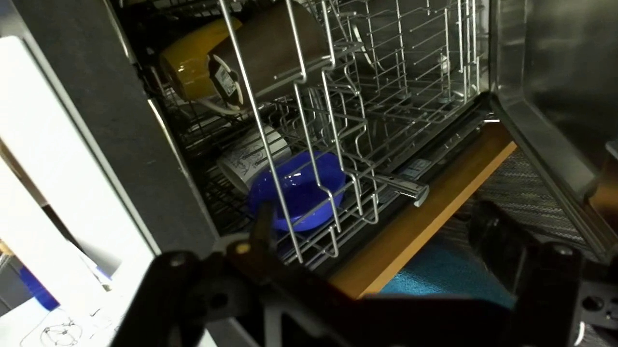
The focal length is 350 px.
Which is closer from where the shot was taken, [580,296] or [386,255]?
[580,296]

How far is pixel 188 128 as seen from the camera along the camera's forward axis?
694mm

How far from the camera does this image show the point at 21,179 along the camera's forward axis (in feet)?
0.744

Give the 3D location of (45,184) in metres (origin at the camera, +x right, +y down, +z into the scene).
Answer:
(-0.173, 0.007, 0.231)

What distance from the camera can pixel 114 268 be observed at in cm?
27.2

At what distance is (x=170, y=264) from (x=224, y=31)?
15.51 inches

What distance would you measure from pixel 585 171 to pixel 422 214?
21.7cm

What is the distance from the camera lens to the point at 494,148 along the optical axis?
2.124 feet

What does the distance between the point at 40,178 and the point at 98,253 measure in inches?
2.70

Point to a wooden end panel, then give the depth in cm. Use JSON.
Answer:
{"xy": [425, 216], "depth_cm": 56.1}

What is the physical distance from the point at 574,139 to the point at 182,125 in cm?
63.4

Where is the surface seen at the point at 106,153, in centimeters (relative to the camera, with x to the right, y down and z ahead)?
(-12.0, -1.2, 21.0)

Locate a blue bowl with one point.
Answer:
(309, 192)

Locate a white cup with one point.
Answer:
(256,154)

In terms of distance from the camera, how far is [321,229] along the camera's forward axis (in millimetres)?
460

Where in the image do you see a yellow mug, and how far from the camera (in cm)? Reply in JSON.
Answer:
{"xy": [188, 62], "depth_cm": 42.5}

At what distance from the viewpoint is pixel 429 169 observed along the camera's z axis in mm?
586

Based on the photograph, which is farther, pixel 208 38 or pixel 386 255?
pixel 386 255

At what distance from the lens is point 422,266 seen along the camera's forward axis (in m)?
0.637

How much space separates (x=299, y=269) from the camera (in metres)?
0.095

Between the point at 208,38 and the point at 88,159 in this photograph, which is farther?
the point at 208,38

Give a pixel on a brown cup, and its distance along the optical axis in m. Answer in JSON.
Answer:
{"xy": [285, 43], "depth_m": 0.345}
